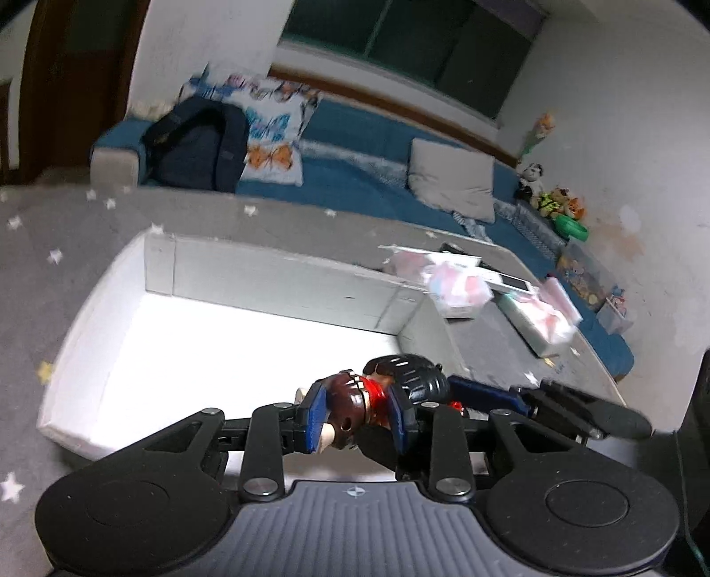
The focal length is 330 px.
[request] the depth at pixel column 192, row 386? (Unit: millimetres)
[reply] 236
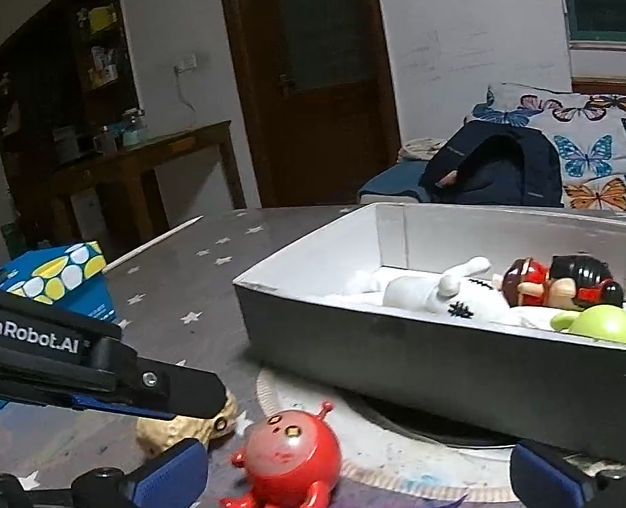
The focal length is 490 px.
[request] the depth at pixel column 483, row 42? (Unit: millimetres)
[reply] 1884
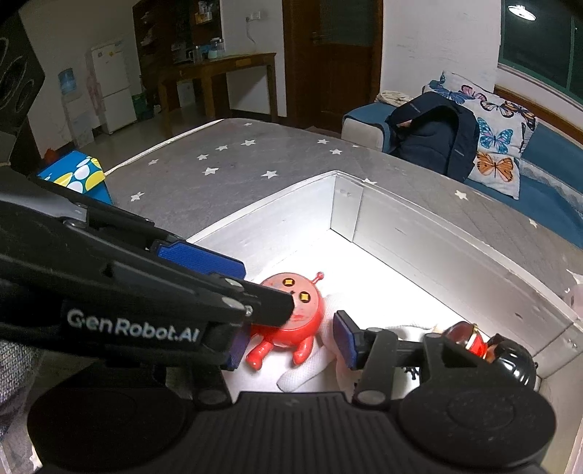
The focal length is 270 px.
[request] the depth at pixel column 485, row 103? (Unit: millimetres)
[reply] 995
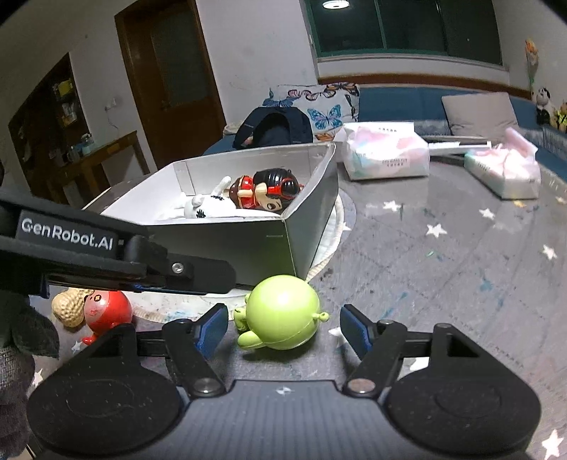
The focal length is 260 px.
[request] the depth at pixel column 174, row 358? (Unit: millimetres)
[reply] 68
